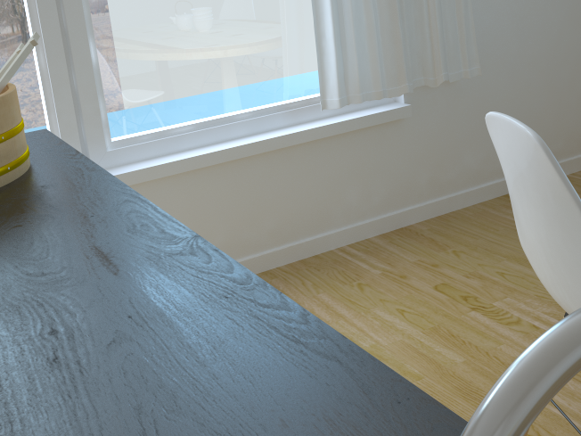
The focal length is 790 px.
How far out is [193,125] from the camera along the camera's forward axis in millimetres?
2984

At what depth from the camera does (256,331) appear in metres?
0.70

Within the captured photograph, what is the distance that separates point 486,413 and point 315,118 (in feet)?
9.97

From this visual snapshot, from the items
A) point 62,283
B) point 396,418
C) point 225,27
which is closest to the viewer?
point 396,418

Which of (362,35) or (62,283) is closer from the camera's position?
(62,283)

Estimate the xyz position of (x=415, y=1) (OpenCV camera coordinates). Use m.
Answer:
(0.51, -0.88, 3.16)

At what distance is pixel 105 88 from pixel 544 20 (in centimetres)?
208

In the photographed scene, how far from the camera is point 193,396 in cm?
61

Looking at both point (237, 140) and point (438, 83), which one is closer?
point (237, 140)

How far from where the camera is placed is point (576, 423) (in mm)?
2105

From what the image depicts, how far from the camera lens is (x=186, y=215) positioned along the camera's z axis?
2.98 metres

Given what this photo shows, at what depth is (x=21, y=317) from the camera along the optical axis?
2.53 ft

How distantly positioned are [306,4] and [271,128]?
0.52 metres

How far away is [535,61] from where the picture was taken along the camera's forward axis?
3664 mm

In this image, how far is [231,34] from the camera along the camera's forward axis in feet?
9.77

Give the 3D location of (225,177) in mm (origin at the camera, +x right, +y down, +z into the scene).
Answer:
(-248, -154, 3021)

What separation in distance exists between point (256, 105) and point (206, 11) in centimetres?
43

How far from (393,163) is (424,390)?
51.4 inches

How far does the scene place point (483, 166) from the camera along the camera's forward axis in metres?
3.66

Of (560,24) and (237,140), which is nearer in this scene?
(237,140)

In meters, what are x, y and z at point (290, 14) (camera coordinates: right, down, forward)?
(0.00, -0.81, 3.08)

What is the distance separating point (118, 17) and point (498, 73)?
5.79 feet

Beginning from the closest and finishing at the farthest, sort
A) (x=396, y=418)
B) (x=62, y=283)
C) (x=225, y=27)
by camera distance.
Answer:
(x=396, y=418) < (x=62, y=283) < (x=225, y=27)
